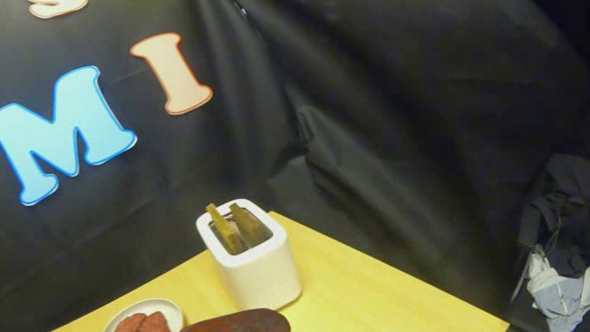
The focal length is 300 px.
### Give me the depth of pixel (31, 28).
49.2 centimetres

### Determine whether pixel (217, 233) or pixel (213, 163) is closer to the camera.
Pixel (217, 233)

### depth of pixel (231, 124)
93.6 centimetres

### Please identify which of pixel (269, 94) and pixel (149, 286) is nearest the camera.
Pixel (149, 286)

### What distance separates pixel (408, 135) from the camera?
84.3 centimetres

